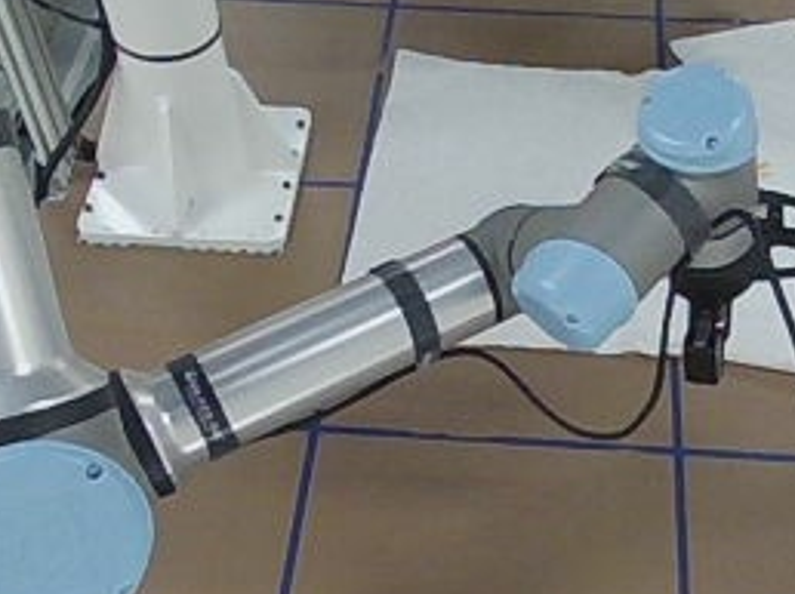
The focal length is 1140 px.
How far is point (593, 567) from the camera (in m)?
1.152
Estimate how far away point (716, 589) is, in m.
1.141
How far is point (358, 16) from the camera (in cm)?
169.9
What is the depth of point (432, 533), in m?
1.178
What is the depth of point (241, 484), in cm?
121.6
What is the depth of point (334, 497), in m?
1.200
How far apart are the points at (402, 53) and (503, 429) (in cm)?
68.4
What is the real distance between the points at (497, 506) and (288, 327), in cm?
44.6
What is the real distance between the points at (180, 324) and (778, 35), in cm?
97.0
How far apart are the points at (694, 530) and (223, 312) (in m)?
0.606
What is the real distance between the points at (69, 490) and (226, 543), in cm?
57.6
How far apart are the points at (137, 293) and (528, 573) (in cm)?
60.4
